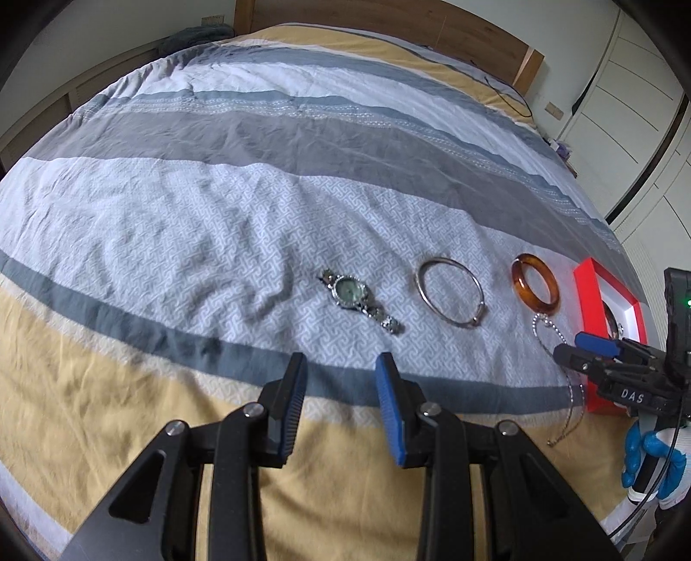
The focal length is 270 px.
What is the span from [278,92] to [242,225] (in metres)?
0.360

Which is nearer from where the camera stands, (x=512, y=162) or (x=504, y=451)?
(x=504, y=451)

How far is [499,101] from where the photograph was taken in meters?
0.852

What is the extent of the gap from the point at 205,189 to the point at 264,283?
0.392 feet

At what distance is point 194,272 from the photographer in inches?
6.50

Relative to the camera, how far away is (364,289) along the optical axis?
7.28 inches

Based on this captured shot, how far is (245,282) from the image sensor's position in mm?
170

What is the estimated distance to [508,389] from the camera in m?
0.168

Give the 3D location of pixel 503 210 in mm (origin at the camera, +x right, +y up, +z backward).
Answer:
(212, 106, -292)

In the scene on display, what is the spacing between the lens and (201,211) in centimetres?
19.4

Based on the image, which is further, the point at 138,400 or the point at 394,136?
the point at 394,136

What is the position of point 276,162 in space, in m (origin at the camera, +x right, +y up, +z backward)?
(-0.068, 0.132, -0.246)

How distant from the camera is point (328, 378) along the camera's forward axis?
15.1 cm

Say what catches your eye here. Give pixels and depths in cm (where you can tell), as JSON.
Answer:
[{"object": "silver watch", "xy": [362, 301], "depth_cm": 18.0}, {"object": "thin silver bangle", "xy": [450, 291]}]

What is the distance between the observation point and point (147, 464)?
0.048 metres

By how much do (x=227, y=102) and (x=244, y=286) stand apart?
37.0 cm

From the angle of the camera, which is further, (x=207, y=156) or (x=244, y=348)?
(x=207, y=156)

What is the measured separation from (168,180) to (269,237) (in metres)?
0.141
